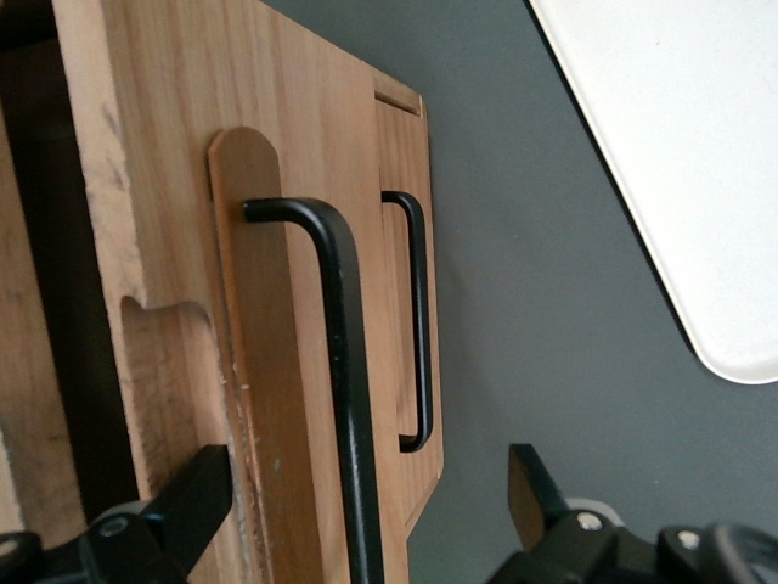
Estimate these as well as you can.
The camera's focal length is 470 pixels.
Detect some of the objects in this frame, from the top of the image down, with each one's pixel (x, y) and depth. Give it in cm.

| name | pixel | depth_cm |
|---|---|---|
| white tray | [678, 99] | 31.8 |
| wooden cabinet | [213, 340] | 13.7 |

